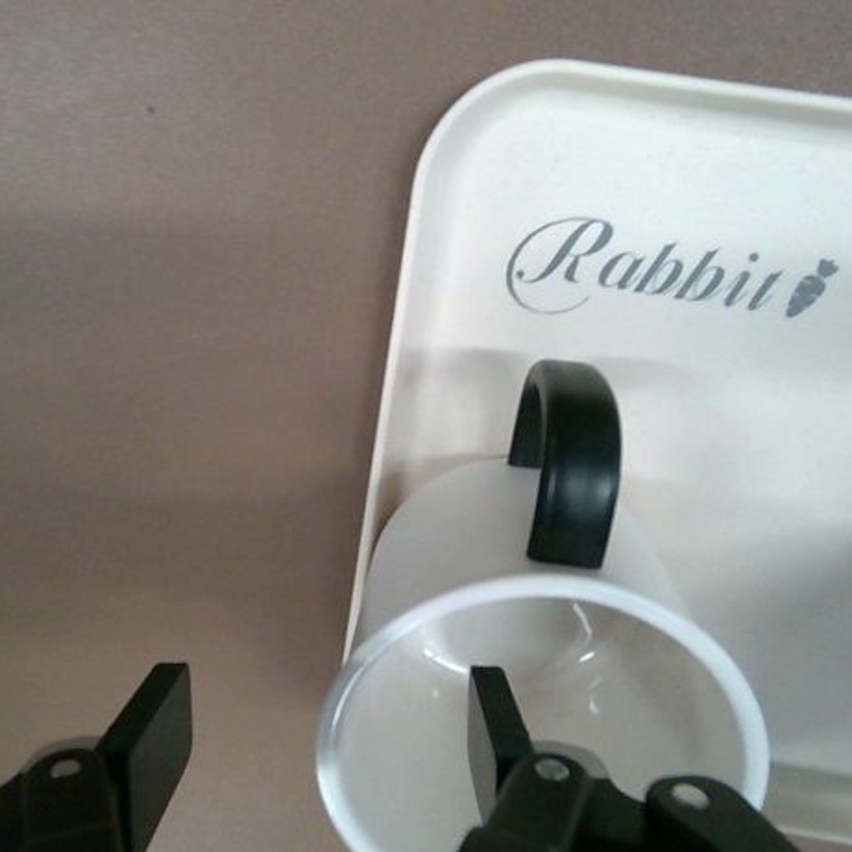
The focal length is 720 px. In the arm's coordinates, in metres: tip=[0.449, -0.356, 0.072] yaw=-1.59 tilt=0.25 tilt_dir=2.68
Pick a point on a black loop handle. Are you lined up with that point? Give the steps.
Black loop handle: pixel (570, 464)
Spot straight below the gripper: (326, 722)
Offset right in the image ≈ 0.052 m
Offset up in the image ≈ 0.062 m
Image right, in the arm's axes = (cos(yaw), sin(yaw)) = (cos(-1.59), sin(-1.59)) = (-0.019, -1.000)
Image up, in the arm's axes = (-sin(yaw), cos(yaw)) = (1.000, -0.019)
Move = offset right × image right + offset up × image up = 0.052 × (-0.019, -1.000) + 0.062 × (1.000, -0.019) = (0.061, -0.053) m
Goal = tip + move = (0.449, -0.356) + (0.061, -0.053) = (0.510, -0.409) m
Length of the move = √(0.061² + (-0.053)²) = 0.081 m
Lined up (within 0.02 m)? 0.081 ≥ 0.02, so no
